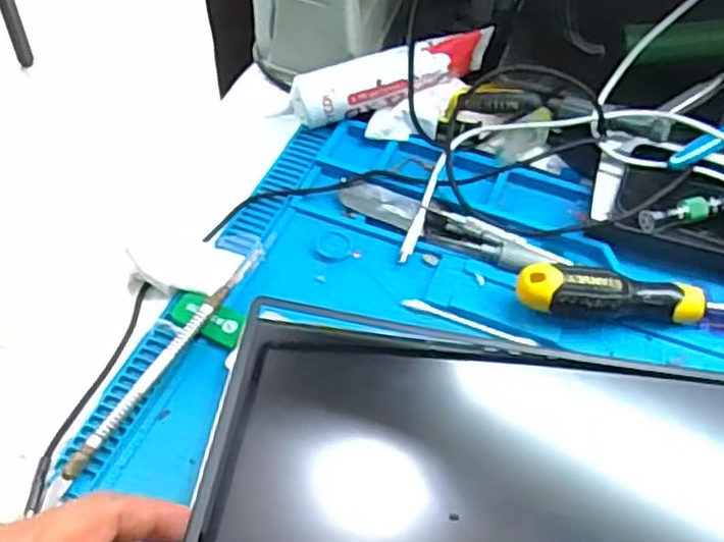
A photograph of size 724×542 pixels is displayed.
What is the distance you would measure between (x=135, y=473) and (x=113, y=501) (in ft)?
0.246

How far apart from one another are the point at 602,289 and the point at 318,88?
0.238m

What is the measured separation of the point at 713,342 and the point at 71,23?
1.859 m

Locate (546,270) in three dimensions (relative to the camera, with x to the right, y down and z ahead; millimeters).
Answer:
(103, 0, 412)

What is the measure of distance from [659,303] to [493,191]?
0.453 ft

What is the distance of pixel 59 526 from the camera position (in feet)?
0.870

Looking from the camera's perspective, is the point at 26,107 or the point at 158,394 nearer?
the point at 158,394

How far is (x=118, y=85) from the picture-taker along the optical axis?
201.9 cm

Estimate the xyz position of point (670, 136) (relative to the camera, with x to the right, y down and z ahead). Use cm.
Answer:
(20.7, -9.1, 49.4)

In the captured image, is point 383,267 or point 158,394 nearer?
point 158,394

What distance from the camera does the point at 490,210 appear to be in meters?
0.481

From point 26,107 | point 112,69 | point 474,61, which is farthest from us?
point 112,69

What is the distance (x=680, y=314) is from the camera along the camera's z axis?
0.418 meters

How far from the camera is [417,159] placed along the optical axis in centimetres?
51.8

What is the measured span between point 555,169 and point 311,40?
0.667 feet

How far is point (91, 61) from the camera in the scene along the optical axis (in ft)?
6.411

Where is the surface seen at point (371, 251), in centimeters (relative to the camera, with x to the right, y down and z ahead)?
(0.6, -1.3, 46.5)

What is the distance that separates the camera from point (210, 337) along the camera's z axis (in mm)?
413

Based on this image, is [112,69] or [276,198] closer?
[276,198]

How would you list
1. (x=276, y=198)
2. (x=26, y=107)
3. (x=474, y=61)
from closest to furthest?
1. (x=276, y=198)
2. (x=474, y=61)
3. (x=26, y=107)

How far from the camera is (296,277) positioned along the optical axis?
0.446m

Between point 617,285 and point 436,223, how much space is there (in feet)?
0.400

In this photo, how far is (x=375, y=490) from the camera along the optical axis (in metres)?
1.133
